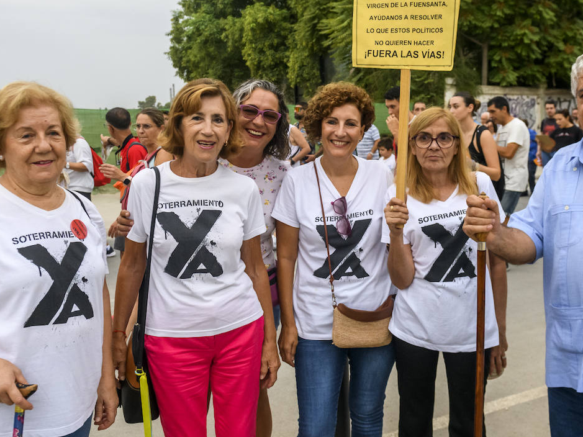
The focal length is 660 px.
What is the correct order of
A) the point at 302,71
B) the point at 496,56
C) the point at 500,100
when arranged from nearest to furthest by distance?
the point at 500,100, the point at 496,56, the point at 302,71

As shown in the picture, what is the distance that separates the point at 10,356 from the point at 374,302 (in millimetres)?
1464

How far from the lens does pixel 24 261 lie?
6.72ft

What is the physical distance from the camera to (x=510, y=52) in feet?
76.7

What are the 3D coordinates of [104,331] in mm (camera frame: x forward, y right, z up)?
(2418, -681, -412)

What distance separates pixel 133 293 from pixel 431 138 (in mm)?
1406

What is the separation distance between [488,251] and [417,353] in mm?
544

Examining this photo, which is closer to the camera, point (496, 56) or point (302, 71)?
point (496, 56)

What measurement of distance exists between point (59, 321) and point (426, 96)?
22587 millimetres

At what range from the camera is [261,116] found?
3.02 meters

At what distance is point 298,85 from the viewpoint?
3535 cm

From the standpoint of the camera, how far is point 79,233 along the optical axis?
7.32 feet

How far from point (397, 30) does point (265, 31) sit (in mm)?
33752

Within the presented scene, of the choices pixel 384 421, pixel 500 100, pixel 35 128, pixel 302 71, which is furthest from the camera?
pixel 302 71

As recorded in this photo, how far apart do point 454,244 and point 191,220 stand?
1.10m

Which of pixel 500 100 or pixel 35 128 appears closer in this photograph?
pixel 35 128

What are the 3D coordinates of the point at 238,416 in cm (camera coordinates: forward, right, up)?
(265, -21, -81)

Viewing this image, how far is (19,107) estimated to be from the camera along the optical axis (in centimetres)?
216

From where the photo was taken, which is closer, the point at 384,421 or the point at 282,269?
the point at 282,269

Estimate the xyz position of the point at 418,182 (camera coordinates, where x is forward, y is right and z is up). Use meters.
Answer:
(2.90, 0.56, 0.16)

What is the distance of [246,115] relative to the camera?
3.01 m

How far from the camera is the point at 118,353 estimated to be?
8.70 feet

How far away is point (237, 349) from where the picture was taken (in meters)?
2.63
